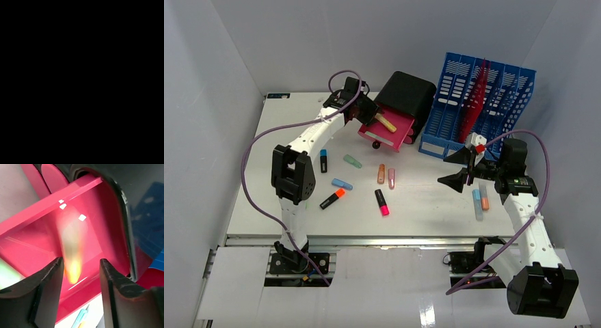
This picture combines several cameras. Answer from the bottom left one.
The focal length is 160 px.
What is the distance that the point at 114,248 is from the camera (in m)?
0.22

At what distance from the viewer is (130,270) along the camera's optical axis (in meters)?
0.20

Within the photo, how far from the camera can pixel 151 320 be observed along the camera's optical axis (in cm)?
3.9

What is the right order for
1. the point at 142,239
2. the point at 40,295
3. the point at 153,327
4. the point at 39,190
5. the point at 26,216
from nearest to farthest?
the point at 153,327, the point at 40,295, the point at 26,216, the point at 142,239, the point at 39,190

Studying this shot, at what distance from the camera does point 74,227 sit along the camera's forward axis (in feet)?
0.56

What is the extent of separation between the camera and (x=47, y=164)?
157mm

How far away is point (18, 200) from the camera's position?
0.837ft

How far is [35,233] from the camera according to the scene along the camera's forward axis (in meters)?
0.16

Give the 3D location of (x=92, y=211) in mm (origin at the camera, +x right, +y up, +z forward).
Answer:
(11, 36, 169)

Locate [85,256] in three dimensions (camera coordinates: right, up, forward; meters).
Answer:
(0.004, -0.014, 0.214)

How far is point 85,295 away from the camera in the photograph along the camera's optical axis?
0.806ft

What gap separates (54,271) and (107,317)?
0.04m

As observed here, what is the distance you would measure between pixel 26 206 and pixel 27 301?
23.2 centimetres

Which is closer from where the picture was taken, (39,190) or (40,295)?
(40,295)

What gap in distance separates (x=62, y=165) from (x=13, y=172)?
0.404ft

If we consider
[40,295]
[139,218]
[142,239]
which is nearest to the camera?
[40,295]

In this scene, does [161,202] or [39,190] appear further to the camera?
[39,190]

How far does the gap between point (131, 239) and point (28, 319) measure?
0.12m

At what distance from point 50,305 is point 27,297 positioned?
4.2 cm

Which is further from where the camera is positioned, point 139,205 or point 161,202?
point 161,202

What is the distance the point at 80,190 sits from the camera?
126mm

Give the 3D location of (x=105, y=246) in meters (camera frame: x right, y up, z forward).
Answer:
(0.032, -0.001, 0.218)

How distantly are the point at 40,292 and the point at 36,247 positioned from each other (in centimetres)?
9.8
